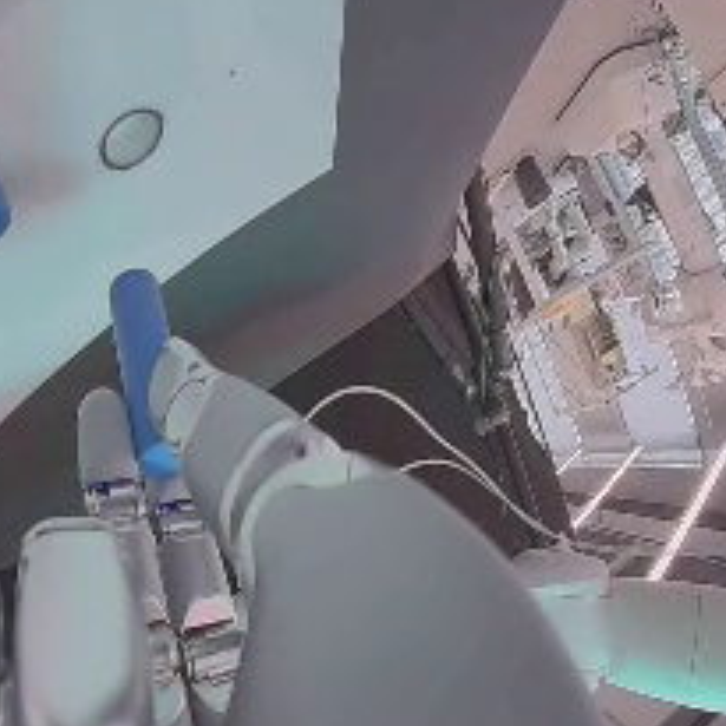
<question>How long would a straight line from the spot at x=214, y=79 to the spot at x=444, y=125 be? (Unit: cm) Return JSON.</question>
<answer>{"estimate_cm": 18.5}</answer>
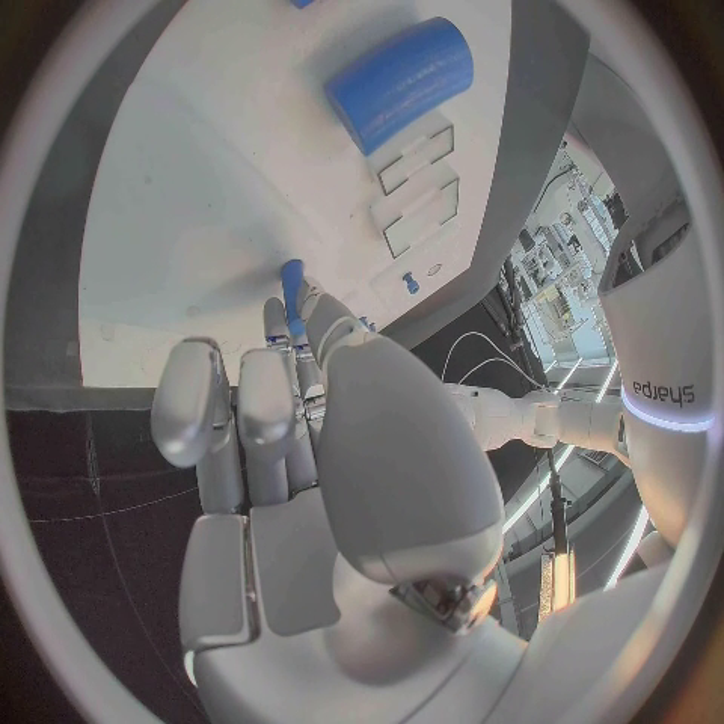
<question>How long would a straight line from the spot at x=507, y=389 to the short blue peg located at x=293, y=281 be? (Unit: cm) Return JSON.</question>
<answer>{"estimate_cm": 85.8}</answer>
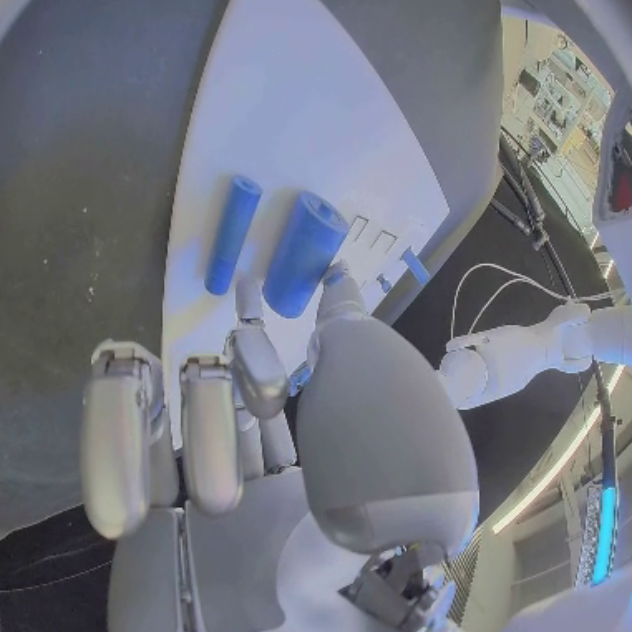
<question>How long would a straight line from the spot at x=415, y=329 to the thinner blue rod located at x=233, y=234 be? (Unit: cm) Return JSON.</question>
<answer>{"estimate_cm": 82.7}</answer>
